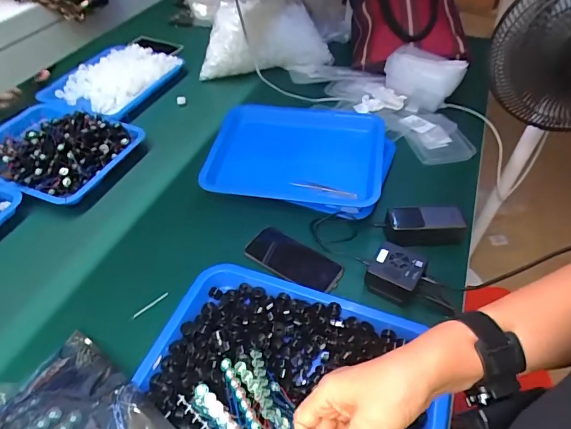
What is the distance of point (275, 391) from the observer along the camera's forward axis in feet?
1.596

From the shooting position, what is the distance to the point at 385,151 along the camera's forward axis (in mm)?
814

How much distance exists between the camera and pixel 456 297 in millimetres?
613

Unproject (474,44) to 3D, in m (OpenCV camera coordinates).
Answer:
(0.420, -0.376, 0.884)

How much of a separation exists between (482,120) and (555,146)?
0.895 m

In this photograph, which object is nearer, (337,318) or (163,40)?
(337,318)

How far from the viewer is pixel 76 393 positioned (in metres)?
0.496

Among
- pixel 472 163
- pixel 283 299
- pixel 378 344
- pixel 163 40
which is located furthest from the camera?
pixel 163 40

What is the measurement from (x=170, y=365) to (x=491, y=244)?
55.03 inches

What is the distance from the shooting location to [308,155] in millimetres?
829

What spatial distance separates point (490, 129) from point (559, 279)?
27.74 inches

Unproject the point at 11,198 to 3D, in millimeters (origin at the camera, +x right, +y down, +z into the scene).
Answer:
(-513, -30, 746)

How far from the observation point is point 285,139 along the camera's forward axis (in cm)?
82.1

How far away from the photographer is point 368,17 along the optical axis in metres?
0.910

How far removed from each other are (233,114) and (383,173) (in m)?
0.325

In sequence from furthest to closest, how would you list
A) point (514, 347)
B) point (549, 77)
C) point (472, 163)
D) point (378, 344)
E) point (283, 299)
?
point (472, 163) > point (549, 77) > point (283, 299) > point (378, 344) > point (514, 347)

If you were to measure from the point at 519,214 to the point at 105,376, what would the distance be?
1.558m

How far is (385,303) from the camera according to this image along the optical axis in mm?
626

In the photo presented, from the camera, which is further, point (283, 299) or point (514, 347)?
point (283, 299)

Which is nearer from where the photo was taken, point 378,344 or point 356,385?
point 356,385

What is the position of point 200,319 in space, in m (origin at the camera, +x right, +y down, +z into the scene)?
(-0.123, 0.151, 0.575)

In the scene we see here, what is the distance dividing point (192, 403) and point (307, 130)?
1.802 ft

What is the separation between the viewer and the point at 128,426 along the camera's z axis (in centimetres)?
46.6
